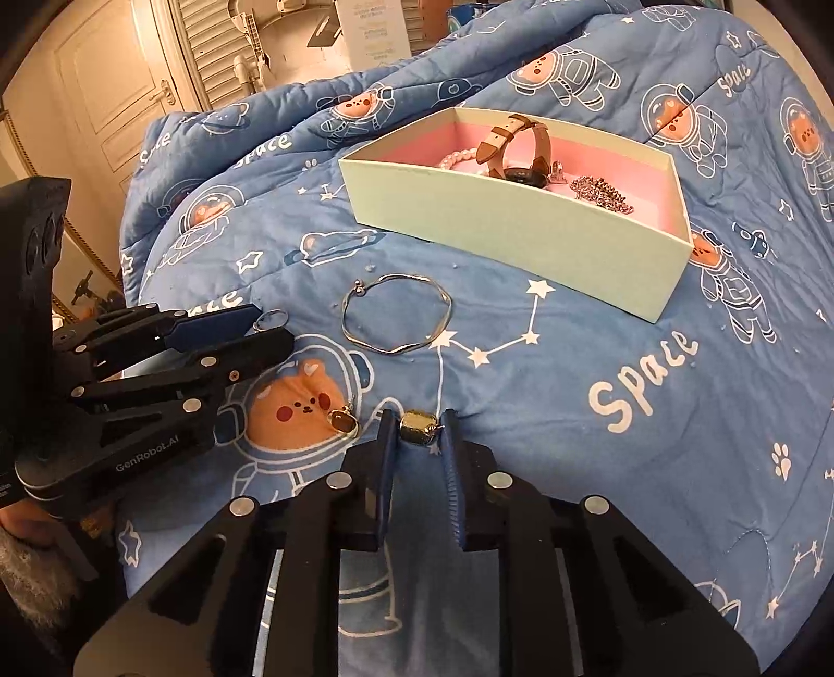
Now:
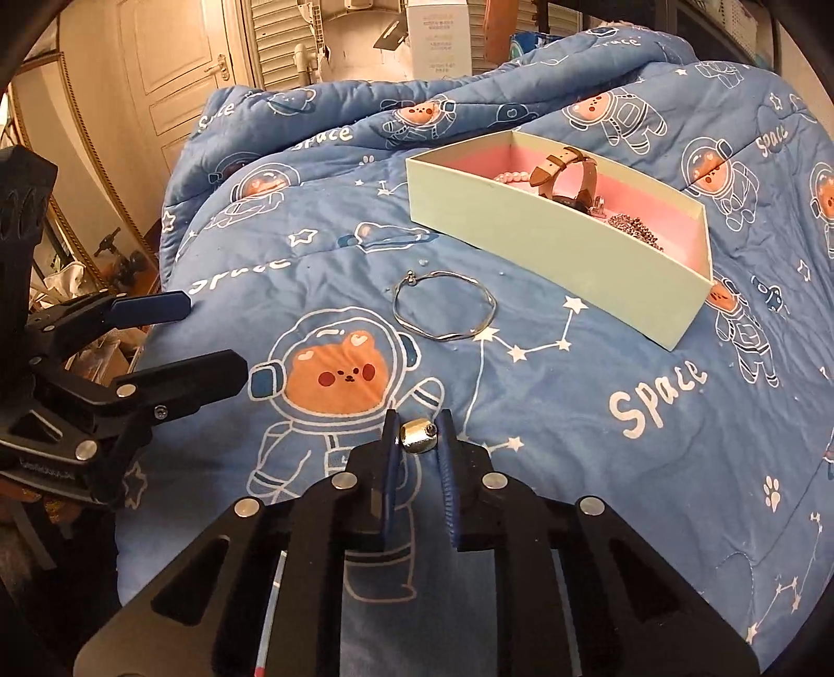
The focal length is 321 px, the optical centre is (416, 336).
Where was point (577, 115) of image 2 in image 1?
[523, 80]
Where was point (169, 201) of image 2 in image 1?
[124, 243]
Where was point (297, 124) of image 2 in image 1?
[234, 141]
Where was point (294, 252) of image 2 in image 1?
[243, 280]
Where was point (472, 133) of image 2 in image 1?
[414, 116]
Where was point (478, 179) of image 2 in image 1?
[415, 168]
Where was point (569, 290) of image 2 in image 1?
[532, 272]
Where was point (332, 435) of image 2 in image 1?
[296, 471]
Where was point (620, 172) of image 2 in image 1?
[575, 132]
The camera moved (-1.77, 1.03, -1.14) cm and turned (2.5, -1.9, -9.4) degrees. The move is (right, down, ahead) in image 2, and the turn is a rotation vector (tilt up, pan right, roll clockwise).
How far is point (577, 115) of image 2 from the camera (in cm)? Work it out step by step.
Match in image 1: (523, 80)
Lens distortion: too large to triangulate
Depth ≈ 24.5 cm
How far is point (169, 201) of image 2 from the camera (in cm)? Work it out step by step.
Match in image 1: (124, 243)
Lens distortion: too large to triangulate
Depth ≈ 28.5 cm
